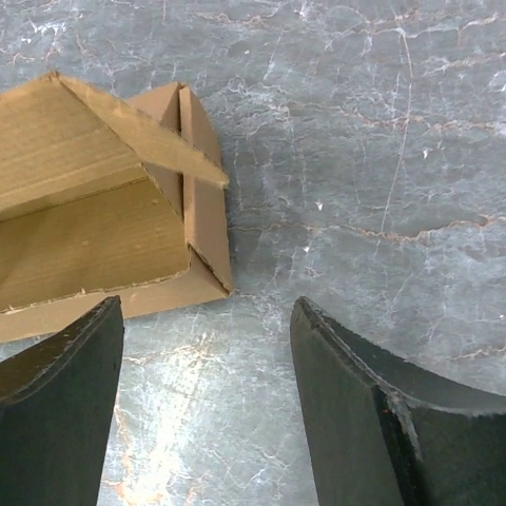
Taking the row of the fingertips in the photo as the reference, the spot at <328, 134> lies above it.
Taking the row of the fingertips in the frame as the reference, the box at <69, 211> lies above it.
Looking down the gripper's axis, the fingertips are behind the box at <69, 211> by 11.5 cm.
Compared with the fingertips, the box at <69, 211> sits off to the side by 8.5 cm left.
